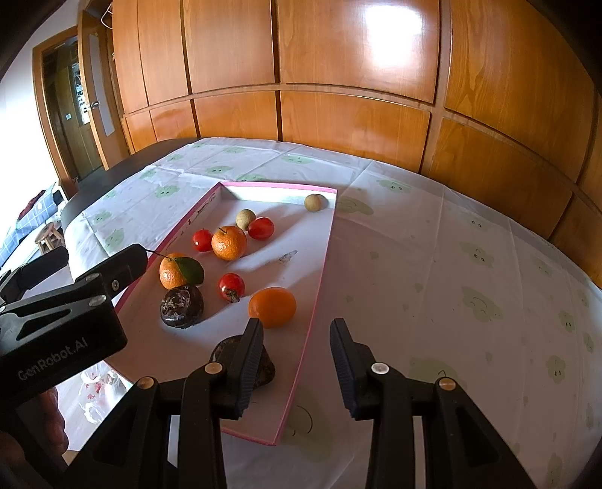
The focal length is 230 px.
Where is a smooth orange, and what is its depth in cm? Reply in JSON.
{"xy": [272, 304], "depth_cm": 18.2}
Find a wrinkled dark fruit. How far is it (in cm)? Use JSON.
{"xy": [183, 304], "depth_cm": 18.6}
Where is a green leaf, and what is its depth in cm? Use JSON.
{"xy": [191, 269], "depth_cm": 21.3}
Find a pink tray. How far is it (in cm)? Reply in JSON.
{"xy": [289, 260], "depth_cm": 25.4}
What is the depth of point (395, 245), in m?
0.274
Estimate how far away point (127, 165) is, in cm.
59.2
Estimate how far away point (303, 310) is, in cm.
21.1
